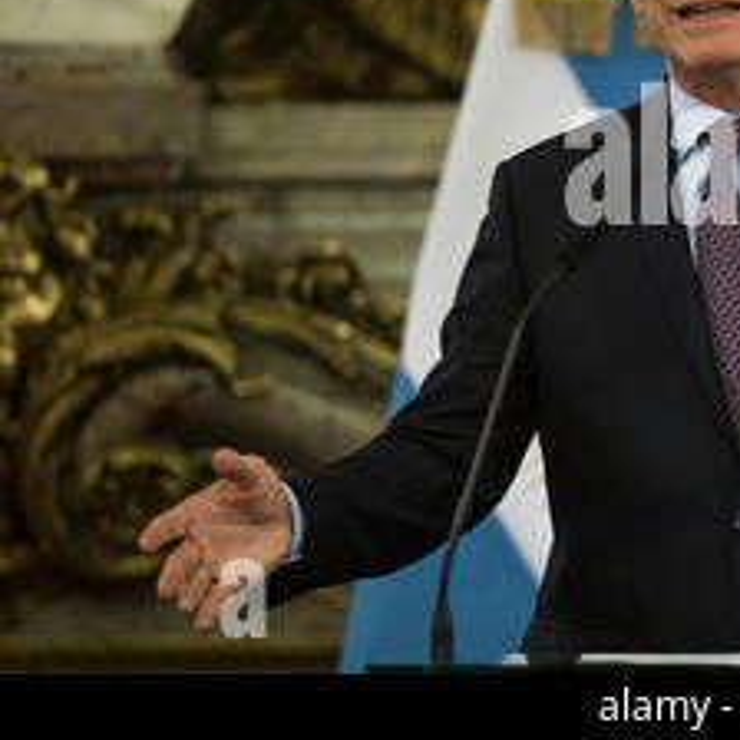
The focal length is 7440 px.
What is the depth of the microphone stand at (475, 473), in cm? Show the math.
Opposite edges: (584, 229), (430, 666)
Real span ~ 35.7 cm
Apparent span = sqrt((584 - 430)**2 + (666 - 229)**2) = 463 px
Distance = focal length * real span / apparent span = 7440 * 35.7 / 463 = 573.7 cm
